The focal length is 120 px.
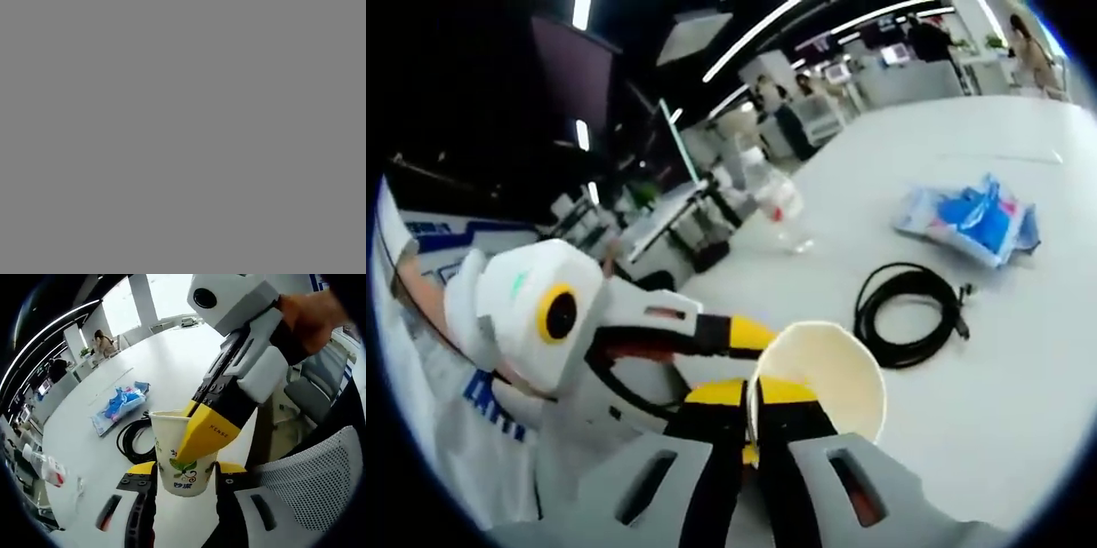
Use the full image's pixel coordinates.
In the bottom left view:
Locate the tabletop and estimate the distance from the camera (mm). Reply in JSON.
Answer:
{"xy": [171, 365], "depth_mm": 459}

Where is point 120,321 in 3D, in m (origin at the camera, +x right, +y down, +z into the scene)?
(-2.162, -2.868, 2.679)

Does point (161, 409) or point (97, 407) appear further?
point (97, 407)

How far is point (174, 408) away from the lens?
0.286m

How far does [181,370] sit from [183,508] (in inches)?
15.97

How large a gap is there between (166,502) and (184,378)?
33.5cm

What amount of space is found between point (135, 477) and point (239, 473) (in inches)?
3.06

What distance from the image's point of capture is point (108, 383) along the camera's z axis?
19.33 inches

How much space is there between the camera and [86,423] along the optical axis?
31.6cm

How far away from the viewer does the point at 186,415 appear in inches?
3.80

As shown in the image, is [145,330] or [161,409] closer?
[161,409]

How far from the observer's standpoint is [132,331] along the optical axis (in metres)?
2.767

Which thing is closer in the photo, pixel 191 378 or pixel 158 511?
pixel 158 511

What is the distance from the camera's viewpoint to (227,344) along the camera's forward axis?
4.00 inches

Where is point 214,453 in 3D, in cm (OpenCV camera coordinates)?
(2.4, 3.8, 9.9)

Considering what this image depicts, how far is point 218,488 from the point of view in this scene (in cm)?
7.2

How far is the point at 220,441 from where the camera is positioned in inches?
2.68

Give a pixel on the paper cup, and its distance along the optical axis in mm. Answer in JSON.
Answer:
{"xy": [169, 474], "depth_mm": 95}

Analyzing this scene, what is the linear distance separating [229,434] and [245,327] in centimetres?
8.7
